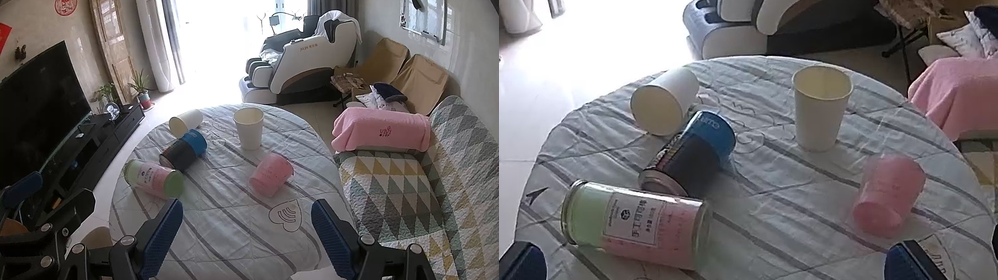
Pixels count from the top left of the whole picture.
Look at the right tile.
**Question:** Now determine: the white paper cup at column 820, row 108 or the pink plastic cup at column 887, row 194, which is farther from the camera?
**Answer:** white paper cup

**Question:** How long do you think the white paper cup at column 820, row 108 is in inches? Roughly is fine. Leave out the unit.
**Answer:** 4

**Question:** How far back from the lens is the blue-black cup at column 689, row 154 in inches? Roughly is fine. Leave out the unit.
**Answer:** 17

